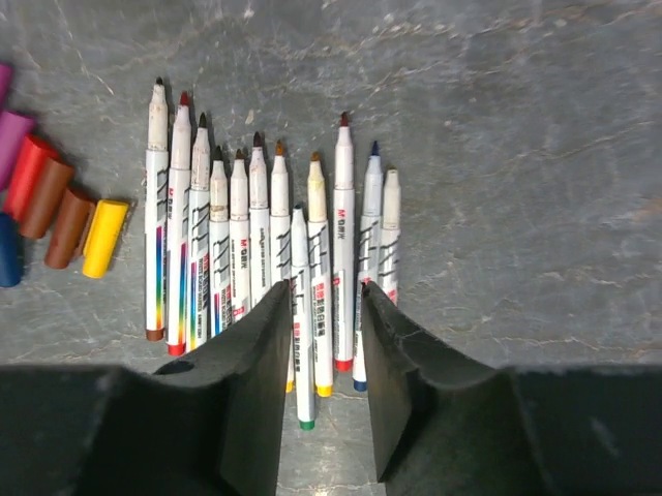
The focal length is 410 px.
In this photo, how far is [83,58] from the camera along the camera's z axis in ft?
0.60

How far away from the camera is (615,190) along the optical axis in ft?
0.68

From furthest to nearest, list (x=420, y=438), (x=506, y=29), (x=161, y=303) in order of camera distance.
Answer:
(x=161, y=303)
(x=506, y=29)
(x=420, y=438)

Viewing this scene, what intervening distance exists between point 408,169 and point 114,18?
15.2 centimetres

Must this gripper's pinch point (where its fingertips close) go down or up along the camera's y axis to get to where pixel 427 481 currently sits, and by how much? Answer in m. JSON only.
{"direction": "down", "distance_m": 0.023}

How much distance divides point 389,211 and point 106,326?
0.17 m

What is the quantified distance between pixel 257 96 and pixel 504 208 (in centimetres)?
13.6

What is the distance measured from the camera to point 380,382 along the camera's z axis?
0.341ft

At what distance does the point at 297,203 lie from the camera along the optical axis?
20.4 cm

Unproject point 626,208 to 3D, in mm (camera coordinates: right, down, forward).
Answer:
(156, -22, 210)

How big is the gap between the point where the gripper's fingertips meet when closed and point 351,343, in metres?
0.08

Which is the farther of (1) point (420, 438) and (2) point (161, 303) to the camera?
(2) point (161, 303)

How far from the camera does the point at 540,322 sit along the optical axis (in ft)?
0.74

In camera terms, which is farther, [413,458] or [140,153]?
[140,153]

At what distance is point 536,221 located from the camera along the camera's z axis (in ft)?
0.69

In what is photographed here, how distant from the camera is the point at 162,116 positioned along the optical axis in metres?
0.19

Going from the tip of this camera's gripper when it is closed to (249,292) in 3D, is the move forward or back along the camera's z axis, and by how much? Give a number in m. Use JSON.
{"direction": "forward", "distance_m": 0.059}

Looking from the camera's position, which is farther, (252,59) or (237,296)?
(237,296)

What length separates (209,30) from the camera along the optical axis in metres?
0.18

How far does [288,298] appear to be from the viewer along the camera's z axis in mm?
133

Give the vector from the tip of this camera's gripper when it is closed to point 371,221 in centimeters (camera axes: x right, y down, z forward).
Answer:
(2.2, -3.0, 5.0)

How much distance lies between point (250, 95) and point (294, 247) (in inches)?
2.96

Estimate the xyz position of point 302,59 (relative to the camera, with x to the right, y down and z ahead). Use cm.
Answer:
(-1.3, -8.8, 18.7)

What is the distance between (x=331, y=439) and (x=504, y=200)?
17.1cm

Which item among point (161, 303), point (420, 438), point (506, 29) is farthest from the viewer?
point (161, 303)

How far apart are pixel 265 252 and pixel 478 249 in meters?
0.11

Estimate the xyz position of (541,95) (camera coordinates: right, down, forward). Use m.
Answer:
(0.102, -0.074, 0.194)
